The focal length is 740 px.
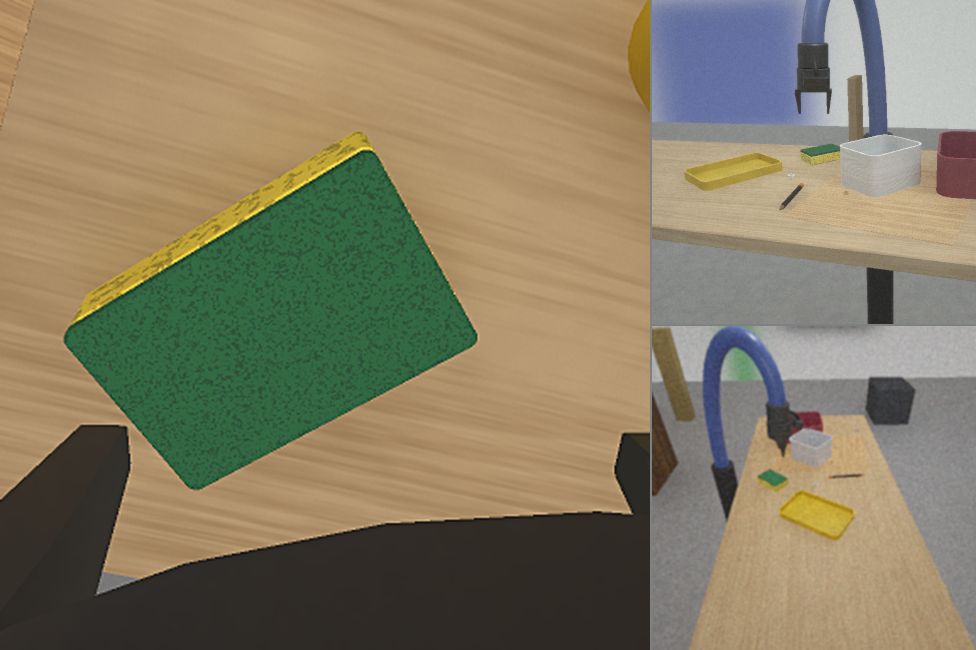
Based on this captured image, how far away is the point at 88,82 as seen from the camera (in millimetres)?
203

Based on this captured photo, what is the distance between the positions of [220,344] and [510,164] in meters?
0.100

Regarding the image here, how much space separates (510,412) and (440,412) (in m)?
0.024

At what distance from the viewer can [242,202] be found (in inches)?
8.47

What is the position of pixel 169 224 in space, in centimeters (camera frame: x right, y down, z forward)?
(-4.7, -3.0, 22.2)

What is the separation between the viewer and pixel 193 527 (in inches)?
10.81

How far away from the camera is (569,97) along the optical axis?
214 mm

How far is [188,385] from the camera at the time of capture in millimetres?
214

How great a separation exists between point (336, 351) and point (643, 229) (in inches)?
4.14

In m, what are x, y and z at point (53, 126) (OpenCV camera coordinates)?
(-0.077, -0.056, 0.208)

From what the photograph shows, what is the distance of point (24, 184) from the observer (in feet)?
0.702

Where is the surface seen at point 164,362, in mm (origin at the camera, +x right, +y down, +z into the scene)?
(-45, 11, 210)

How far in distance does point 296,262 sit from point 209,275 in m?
0.024

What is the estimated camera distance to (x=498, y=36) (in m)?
0.205

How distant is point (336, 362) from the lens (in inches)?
8.40

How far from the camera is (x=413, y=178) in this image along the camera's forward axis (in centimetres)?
22.1

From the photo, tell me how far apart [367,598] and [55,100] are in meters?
0.210
